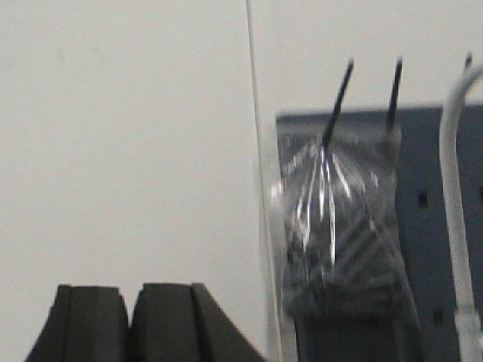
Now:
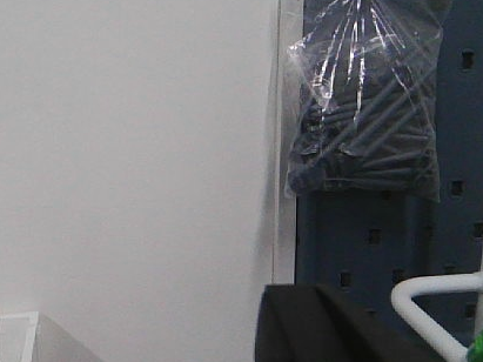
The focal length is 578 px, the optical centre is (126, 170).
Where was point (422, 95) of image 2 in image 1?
[386, 227]
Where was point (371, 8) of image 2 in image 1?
[333, 158]
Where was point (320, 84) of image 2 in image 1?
[298, 220]
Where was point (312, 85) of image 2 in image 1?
[292, 222]
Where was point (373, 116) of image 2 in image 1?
[346, 246]
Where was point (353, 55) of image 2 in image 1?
[323, 196]
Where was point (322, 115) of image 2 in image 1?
[304, 248]
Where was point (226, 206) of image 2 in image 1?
hidden
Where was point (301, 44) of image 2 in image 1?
[280, 189]
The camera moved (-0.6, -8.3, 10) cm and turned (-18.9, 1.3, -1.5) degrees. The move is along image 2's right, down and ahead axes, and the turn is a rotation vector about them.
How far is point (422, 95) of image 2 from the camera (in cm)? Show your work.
Same point in image 1: (386, 227)
Lens distortion: small
Corrected for the turn = (386, 227) rotated by (18.9, -1.3, 1.5) degrees = (376, 41)
Disparity in y = 41 - 95 = -54 px
Pixels from centre = 41 - 170 = -129 px
Depth = (focal length * move down - pixels from centre * move ahead) / disparity = (578 * (-8.3) - (-129) * 10) / (-54) = (-4797.4 - (-1290)) / (-54) = -3507.4 / (-54) = 65.0 cm
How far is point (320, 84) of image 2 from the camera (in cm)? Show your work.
Same point in image 1: (298, 220)
Lens distortion: small
Corrected for the turn = (298, 220) rotated by (18.9, -1.3, 1.5) degrees = (289, 31)
Disparity in y = 31 - 84 = -53 px
Pixels from centre = 31 - 170 = -139 px
Depth = (focal length * move down - pixels from centre * move ahead) / disparity = (578 * (-8.3) - (-139) * 10) / (-53) = (-4797.4 - (-1390)) / (-53) = -3407.4 / (-53) = 64.3 cm
